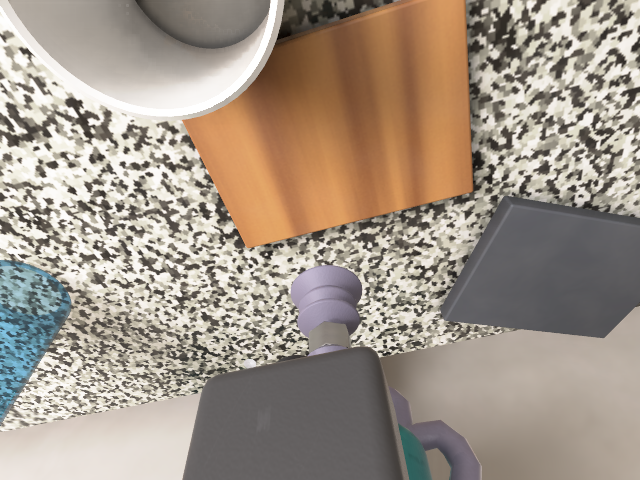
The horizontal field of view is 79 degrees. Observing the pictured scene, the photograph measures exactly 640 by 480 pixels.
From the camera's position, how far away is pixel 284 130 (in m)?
0.224

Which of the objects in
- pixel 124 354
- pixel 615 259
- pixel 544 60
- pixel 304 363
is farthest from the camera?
pixel 124 354

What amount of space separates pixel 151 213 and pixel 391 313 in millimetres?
213

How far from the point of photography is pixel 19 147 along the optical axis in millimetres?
238

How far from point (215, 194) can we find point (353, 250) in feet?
0.362

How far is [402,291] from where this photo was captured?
0.328 m

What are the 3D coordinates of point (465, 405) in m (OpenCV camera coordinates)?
(0.338, 0.384, 0.898)

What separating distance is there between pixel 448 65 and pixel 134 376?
0.385 metres

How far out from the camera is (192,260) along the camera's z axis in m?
0.298

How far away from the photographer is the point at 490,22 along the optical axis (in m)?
0.207

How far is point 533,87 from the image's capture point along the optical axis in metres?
0.229

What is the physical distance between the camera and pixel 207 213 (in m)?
0.273

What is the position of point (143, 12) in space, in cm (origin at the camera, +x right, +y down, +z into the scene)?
(-8.8, -11.3, 19.2)

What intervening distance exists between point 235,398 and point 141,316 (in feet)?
1.008

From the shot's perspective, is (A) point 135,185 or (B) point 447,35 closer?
(B) point 447,35

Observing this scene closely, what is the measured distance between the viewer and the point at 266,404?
60 mm

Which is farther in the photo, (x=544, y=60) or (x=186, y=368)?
(x=186, y=368)

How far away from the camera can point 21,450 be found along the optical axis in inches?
44.60

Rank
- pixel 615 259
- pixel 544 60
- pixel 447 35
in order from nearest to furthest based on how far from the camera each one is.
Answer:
1. pixel 447 35
2. pixel 544 60
3. pixel 615 259

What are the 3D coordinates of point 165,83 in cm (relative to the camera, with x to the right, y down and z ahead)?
(-6.2, -6.3, 15.5)

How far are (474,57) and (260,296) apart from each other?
9.03 inches

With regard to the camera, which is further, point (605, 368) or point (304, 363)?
point (605, 368)

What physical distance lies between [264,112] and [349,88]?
0.161ft
